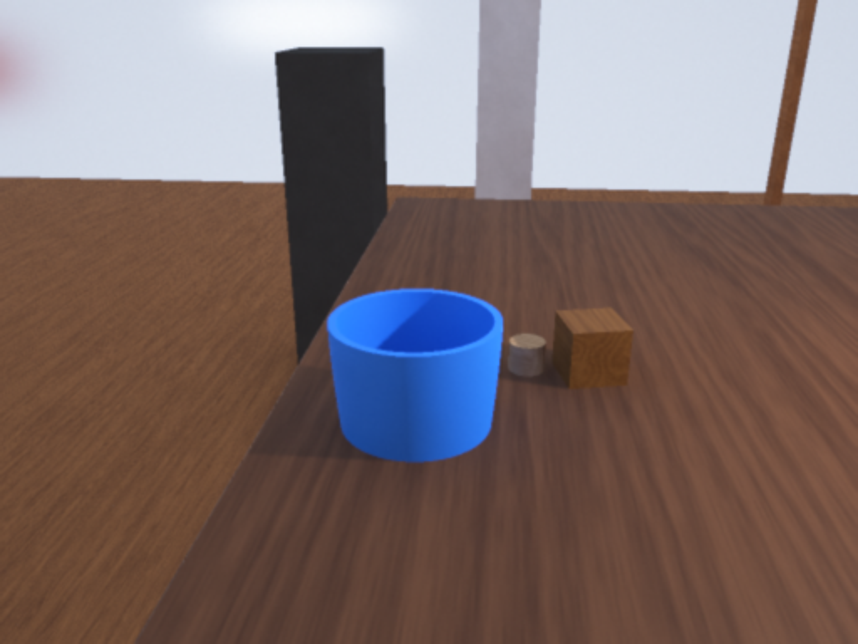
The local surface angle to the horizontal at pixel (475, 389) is 86 degrees.
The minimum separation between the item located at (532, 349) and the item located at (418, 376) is 5 centimeters.
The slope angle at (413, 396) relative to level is 86 degrees.
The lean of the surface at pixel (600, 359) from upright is 0 degrees.
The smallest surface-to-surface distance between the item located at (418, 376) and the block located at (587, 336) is 6 centimeters.
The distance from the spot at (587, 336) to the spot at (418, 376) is 15 centimeters.
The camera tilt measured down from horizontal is 23 degrees.
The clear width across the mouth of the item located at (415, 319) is 10 centimeters.
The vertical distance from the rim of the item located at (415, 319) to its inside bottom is 7 centimeters.
